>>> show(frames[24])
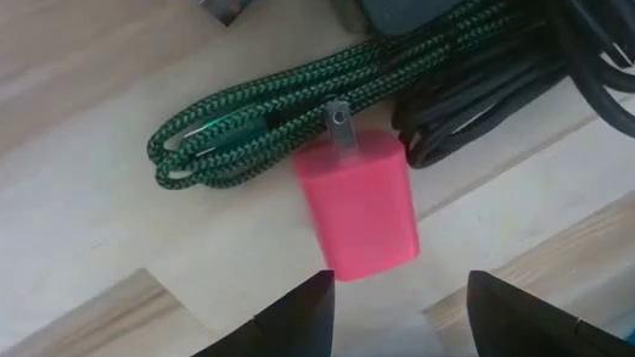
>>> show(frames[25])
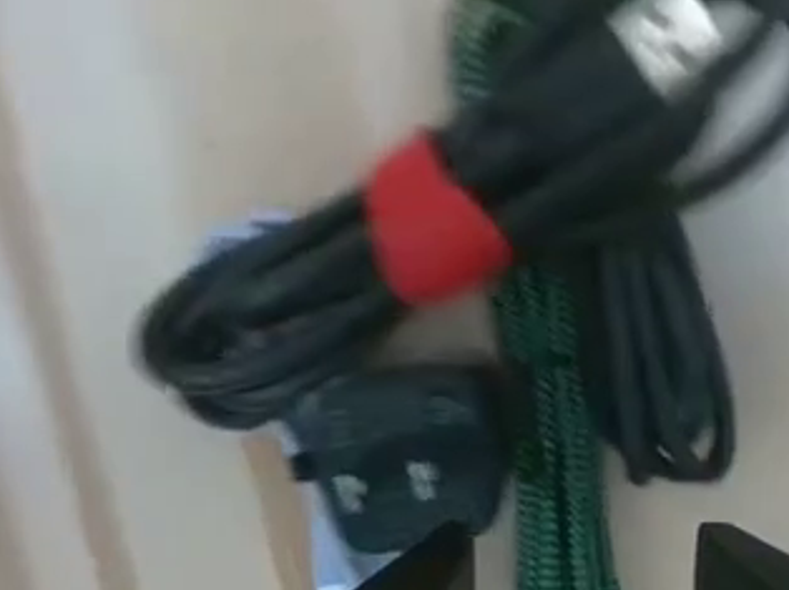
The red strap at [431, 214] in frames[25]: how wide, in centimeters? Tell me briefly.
Roughly 2cm.
